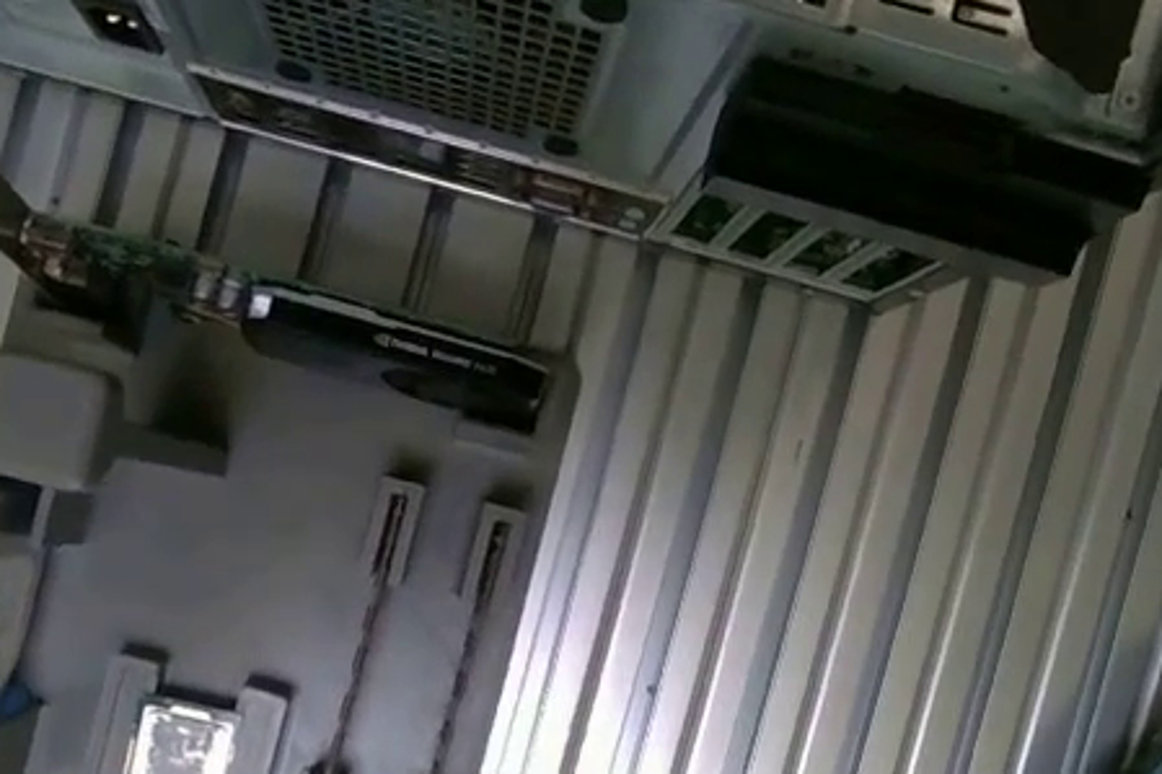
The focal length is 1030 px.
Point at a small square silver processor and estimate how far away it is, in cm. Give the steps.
Position in the image: (179, 762)
Edges: (134, 742), (232, 766)
Apparent size = √((232 - 134)² + (766 - 742)²) = 101 px
Physical size ≈ 3.6 cm
Distance = focal length · physical size / apparent size = 1030 · 3.6 / 101 = 36.7 cm
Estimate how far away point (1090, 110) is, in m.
0.206
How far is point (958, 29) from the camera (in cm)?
20.0
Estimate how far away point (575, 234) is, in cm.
37.2
